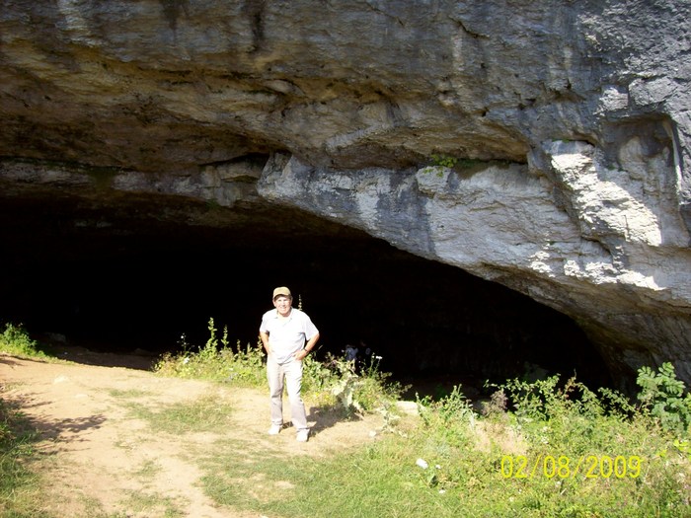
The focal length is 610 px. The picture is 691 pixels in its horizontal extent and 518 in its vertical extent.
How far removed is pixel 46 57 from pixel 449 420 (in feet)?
17.2

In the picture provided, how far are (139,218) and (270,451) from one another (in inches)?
251

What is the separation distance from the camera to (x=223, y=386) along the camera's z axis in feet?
21.8

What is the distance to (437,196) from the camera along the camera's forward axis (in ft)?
21.3

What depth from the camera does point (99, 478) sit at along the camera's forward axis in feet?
13.9

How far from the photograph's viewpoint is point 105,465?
4.44 m

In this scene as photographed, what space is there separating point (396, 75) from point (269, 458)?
352cm

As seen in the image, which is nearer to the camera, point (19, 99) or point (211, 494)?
point (211, 494)

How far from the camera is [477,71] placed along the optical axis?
5.35m

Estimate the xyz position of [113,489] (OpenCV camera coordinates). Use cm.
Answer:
(-156, 155, 411)

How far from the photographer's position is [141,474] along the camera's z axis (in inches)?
173

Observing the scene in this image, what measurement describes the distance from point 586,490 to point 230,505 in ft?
7.63

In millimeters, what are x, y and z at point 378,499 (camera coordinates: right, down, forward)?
(227, 1656, 4207)

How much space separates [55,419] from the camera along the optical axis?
522 centimetres

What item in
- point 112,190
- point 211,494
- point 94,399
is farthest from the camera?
point 112,190

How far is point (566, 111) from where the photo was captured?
5.24m

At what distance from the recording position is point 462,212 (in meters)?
6.38

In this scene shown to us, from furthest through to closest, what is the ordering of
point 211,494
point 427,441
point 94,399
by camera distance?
point 94,399
point 427,441
point 211,494

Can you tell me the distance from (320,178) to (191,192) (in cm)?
237

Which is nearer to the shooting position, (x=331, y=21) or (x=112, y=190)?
(x=331, y=21)

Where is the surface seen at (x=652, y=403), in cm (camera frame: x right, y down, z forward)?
(280, 132, 559)

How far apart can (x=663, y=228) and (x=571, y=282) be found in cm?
114

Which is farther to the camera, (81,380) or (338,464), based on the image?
(81,380)
